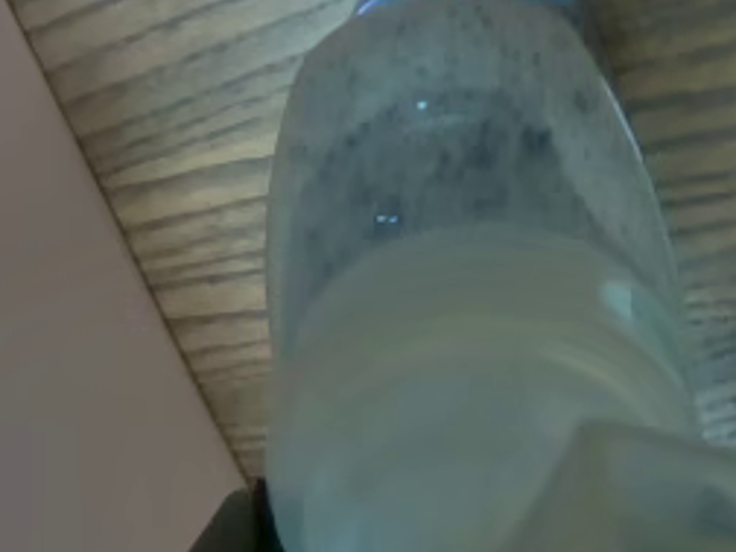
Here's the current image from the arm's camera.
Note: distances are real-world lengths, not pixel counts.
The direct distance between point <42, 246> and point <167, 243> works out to 4 cm.
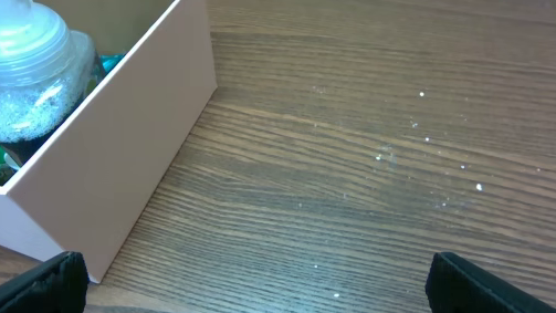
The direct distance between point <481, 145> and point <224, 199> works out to 20 cm.
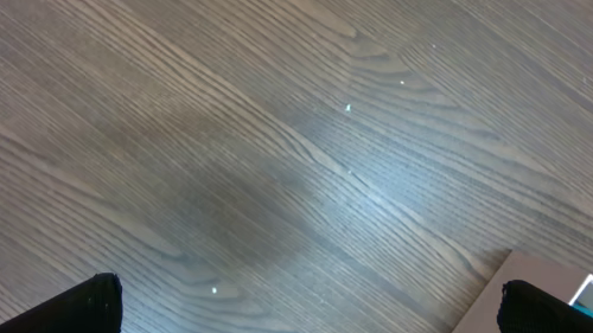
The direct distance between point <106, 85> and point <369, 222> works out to 29 cm.
